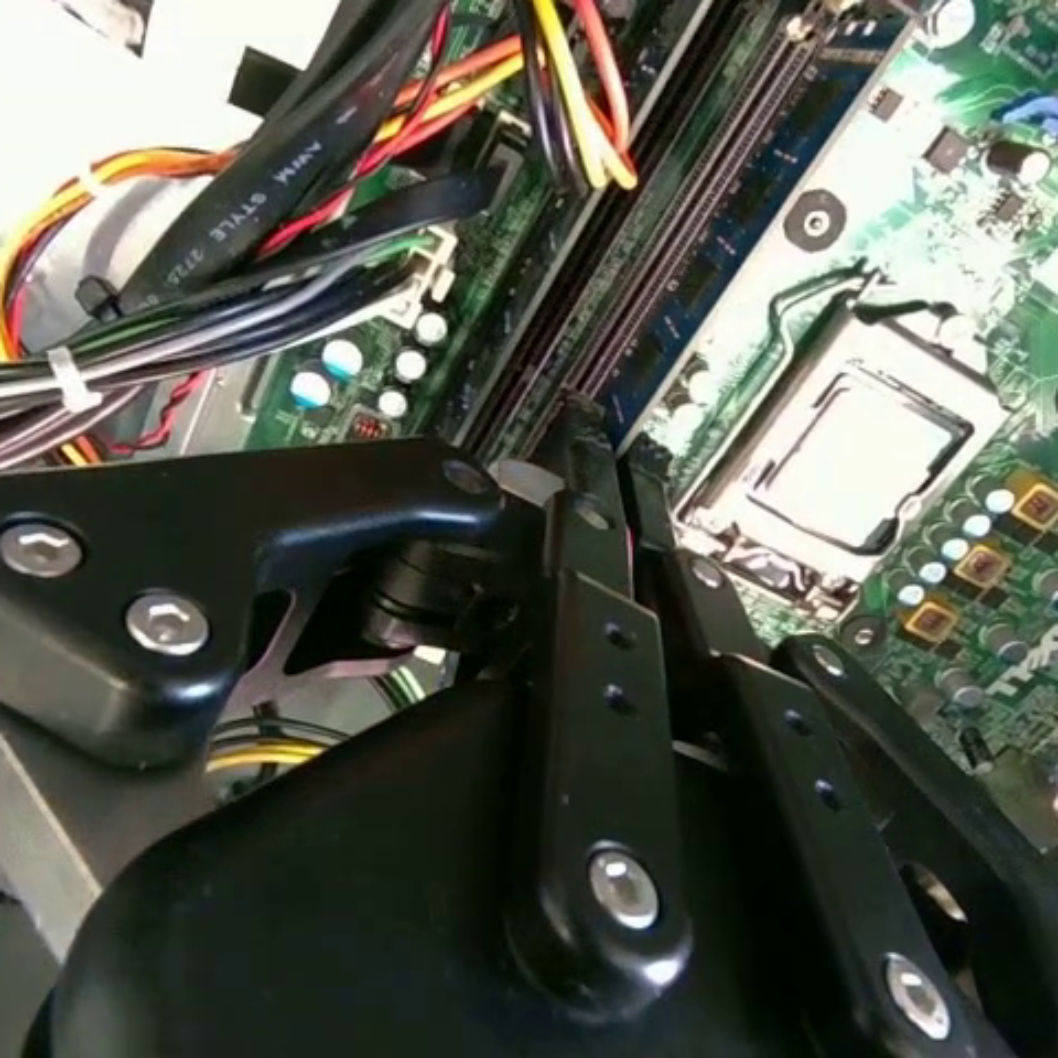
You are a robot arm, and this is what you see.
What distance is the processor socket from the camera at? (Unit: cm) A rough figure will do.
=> 18
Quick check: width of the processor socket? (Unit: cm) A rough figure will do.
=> 6
